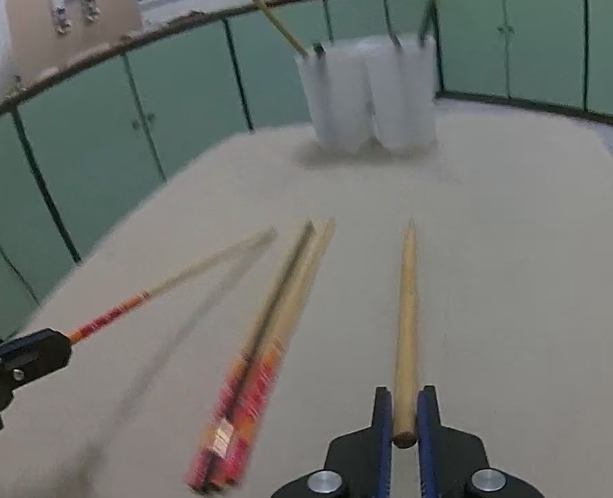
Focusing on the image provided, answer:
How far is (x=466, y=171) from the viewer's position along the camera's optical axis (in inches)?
15.62

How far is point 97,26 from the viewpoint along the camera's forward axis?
1.389 m

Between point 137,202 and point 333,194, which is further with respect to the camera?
point 137,202

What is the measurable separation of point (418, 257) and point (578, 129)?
1.131 ft

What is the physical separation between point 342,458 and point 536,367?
15.4 centimetres

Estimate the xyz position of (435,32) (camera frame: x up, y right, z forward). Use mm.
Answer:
(1360, 717, 2299)

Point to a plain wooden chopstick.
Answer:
(404, 318)

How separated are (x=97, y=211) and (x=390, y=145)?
4.323ft

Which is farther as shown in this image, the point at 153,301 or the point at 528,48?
the point at 528,48

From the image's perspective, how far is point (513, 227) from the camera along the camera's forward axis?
0.299 meters

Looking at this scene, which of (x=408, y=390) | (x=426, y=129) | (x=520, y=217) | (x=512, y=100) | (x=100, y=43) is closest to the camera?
(x=408, y=390)

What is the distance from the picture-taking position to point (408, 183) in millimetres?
398

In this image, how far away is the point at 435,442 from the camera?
0.284 feet

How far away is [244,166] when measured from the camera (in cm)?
54.9

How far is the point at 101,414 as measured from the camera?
0.804ft

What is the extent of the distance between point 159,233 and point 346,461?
0.406 m

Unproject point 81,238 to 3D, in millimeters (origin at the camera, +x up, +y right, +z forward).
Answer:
(56, -852, 1435)

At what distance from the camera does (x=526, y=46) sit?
1.896 m
